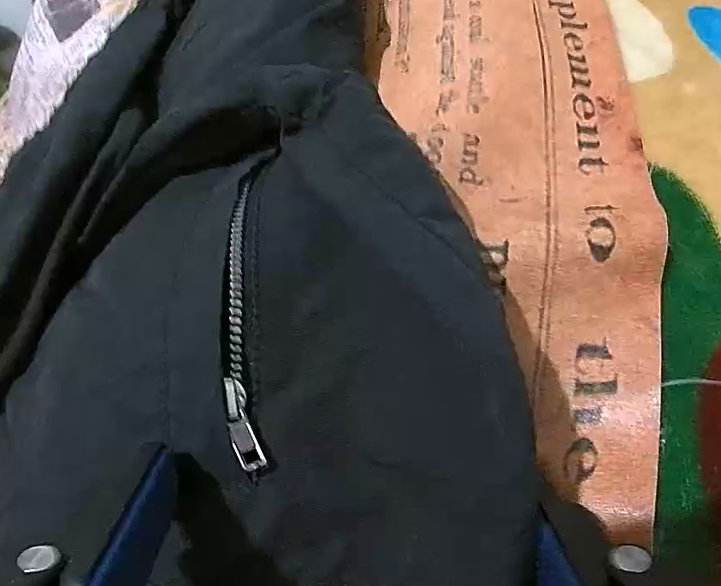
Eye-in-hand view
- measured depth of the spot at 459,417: 104 mm
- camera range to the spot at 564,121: 152 mm
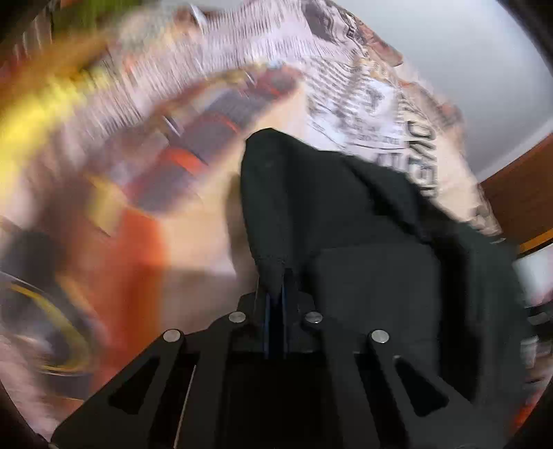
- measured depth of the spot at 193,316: 129 mm
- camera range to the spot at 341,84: 238 mm
